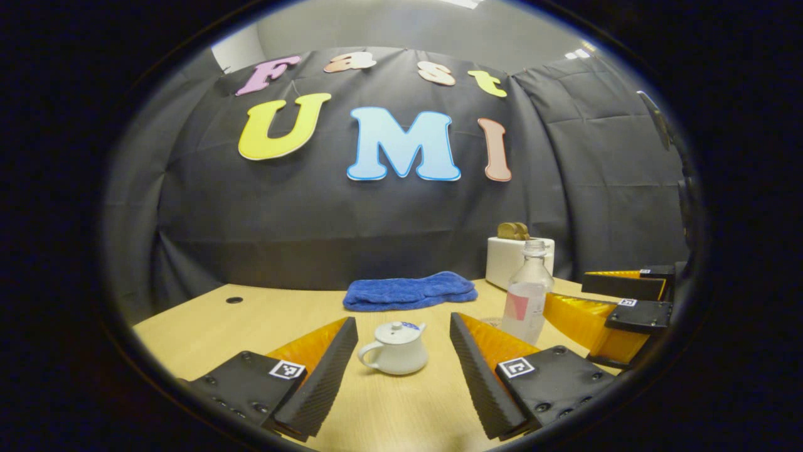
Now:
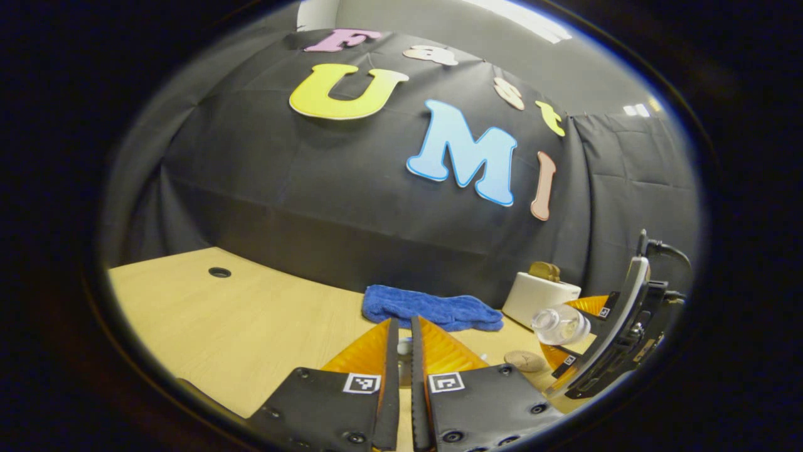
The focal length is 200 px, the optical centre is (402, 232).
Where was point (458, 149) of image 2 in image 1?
[391, 145]
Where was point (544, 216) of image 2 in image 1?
[505, 176]
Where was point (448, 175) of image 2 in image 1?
[387, 171]
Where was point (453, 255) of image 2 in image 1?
[416, 239]
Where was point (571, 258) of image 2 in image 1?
[549, 209]
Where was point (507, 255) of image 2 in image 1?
[475, 224]
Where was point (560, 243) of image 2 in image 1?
[533, 198]
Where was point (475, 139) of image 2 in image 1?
[406, 130]
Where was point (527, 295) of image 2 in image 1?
[502, 258]
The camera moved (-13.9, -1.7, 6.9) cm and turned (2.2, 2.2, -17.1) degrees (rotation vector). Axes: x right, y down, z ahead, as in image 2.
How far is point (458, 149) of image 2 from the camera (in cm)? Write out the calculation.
Same point in image 1: (391, 145)
Lens distortion: too large to triangulate
Depth ≈ 56.4 cm
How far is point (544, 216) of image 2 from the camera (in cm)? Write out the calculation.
Same point in image 1: (505, 176)
Lens distortion: too large to triangulate
Depth ≈ 64.5 cm
